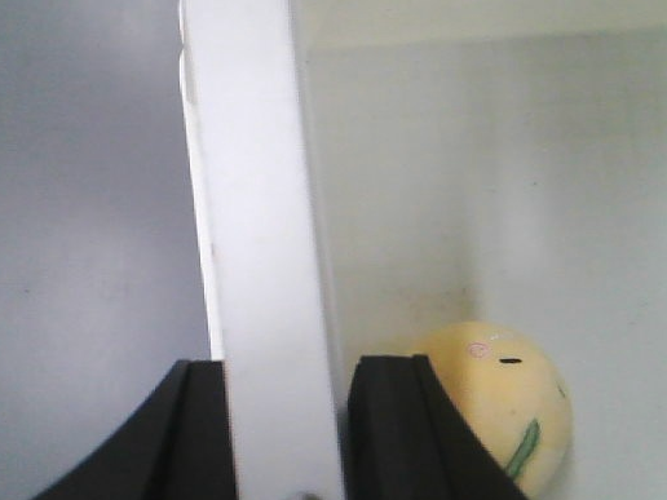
| foreground pick, the spot at pixel (319, 100) vs the spot at pixel (291, 127) | The spot at pixel (291, 127) |
| range to the spot at pixel (624, 442) | 326 millimeters |
| the spot at pixel (215, 120) vs the spot at pixel (512, 231) closest | The spot at pixel (215, 120) |
